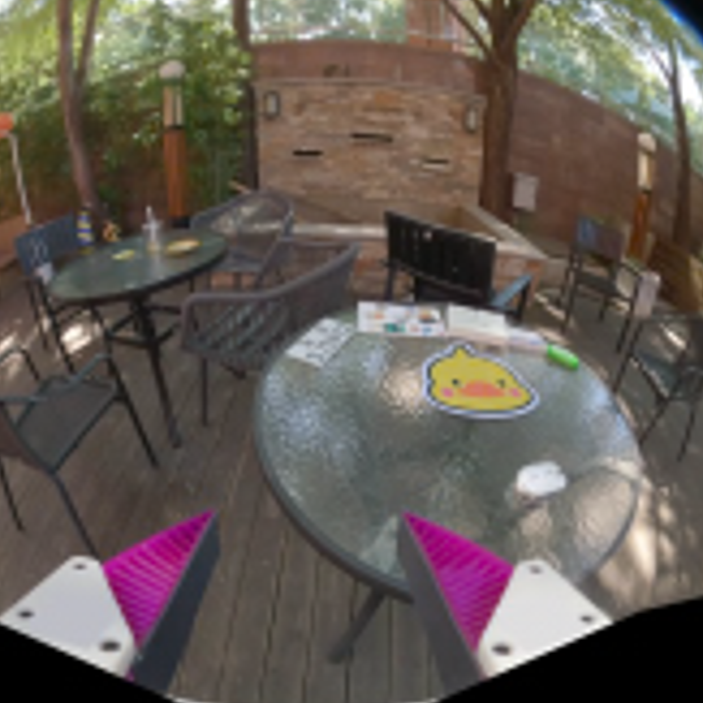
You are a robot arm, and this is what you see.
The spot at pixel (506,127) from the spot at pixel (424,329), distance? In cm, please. About 406.8 centimetres, straight-line.
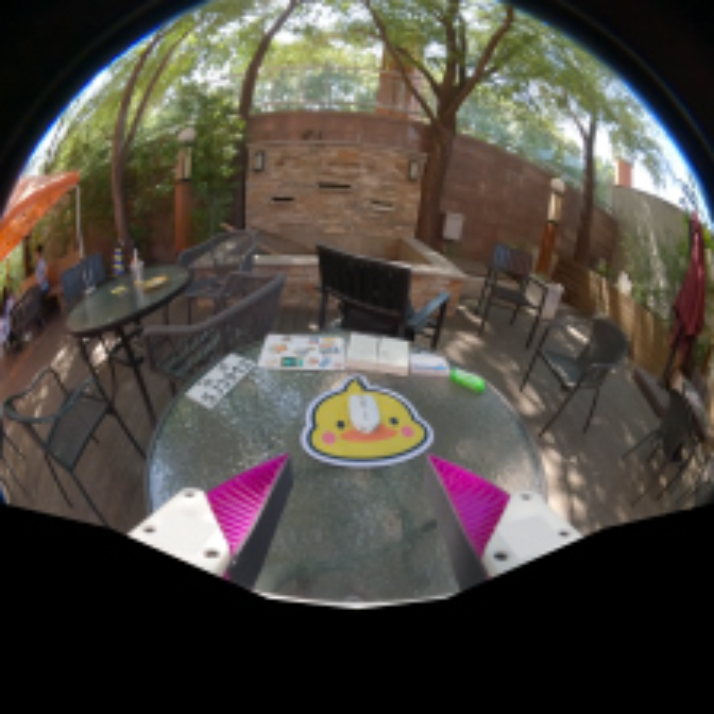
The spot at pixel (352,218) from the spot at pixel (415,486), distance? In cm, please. About 408.5 centimetres, straight-line.
